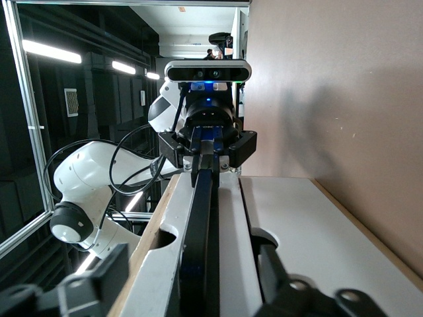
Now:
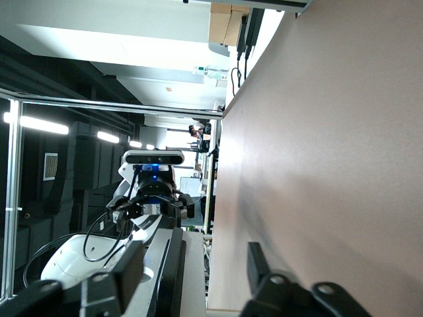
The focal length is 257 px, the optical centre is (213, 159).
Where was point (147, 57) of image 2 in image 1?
out of view
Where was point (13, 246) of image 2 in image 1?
[44, 165]
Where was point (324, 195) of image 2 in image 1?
out of view
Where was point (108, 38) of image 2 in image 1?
out of view
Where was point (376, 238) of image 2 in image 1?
out of view
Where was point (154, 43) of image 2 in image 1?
out of view
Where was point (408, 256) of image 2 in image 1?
out of view
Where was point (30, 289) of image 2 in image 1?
on the gripper
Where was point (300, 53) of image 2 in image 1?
out of view
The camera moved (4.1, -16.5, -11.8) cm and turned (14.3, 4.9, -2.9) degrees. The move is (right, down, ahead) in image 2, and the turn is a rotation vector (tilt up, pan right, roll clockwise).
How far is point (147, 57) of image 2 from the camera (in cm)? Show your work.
Match in image 1: out of view, so can't triangulate
Depth: about 313.7 cm
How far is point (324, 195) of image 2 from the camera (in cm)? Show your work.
Match in image 1: out of view, so can't triangulate
Depth: about 24.4 cm
